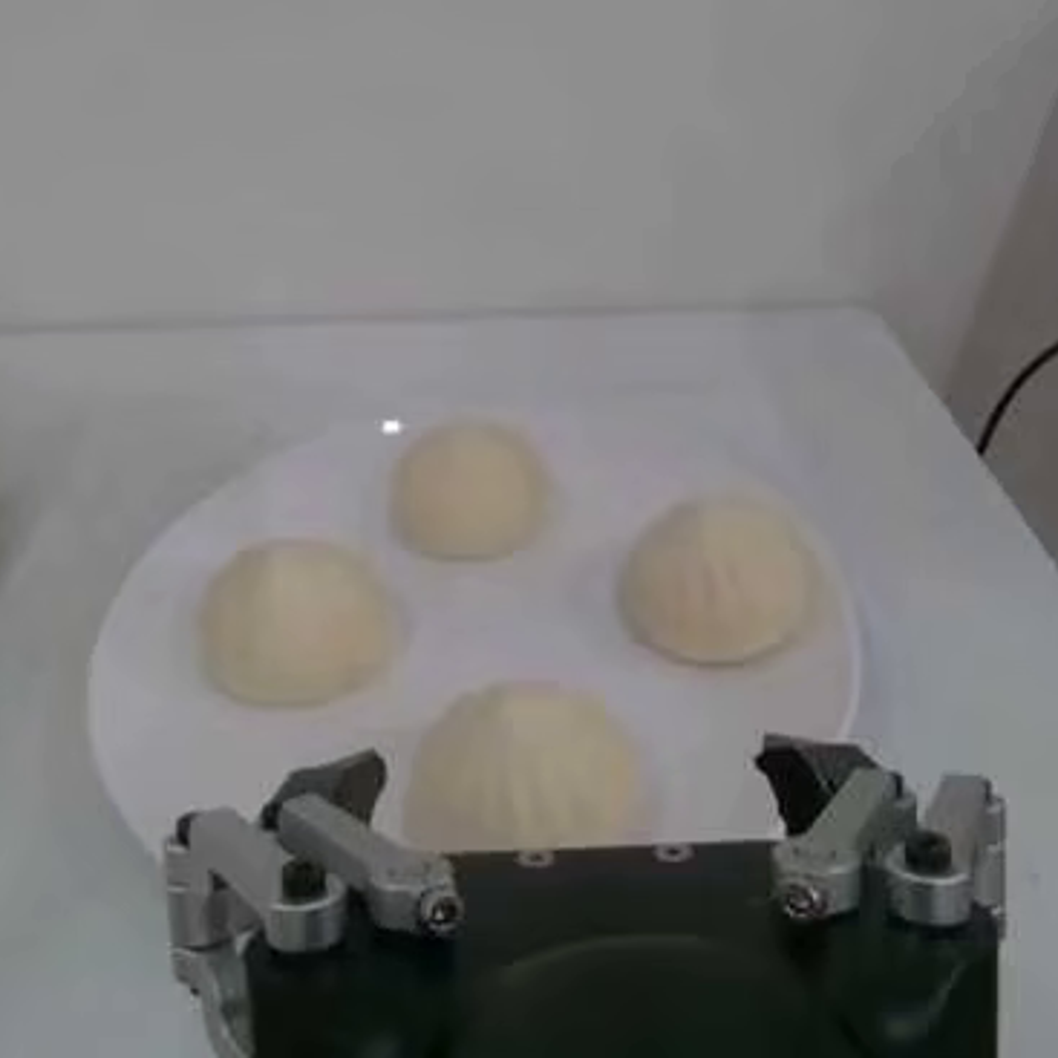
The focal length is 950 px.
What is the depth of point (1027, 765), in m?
0.361
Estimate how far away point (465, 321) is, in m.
0.682
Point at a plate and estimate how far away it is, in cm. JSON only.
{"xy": [517, 618], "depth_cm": 42.5}
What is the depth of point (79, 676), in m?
0.404
